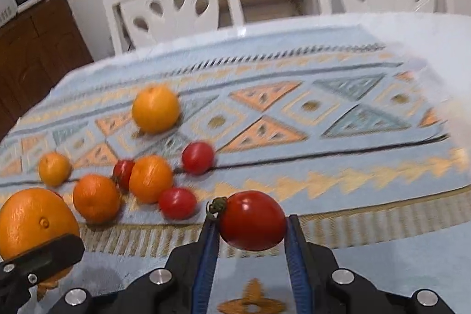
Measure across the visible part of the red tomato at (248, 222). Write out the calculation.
Real span: about 2.5 cm
Endpoints: (241, 192), (256, 251)
Apparent span = sqrt((256 - 241)^2 + (251 - 192)^2) = 61 px
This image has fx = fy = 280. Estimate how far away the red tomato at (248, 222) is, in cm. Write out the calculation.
Distance = focal length * real span / apparent span = 280 * 2.5 / 61 = 11.5 cm
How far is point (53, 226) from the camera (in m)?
0.128
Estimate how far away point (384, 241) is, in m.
0.176
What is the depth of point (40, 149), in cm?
35.6
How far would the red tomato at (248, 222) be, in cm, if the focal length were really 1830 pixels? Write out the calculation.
Distance = focal length * real span / apparent span = 1830 * 2.5 / 61 = 75.0 cm
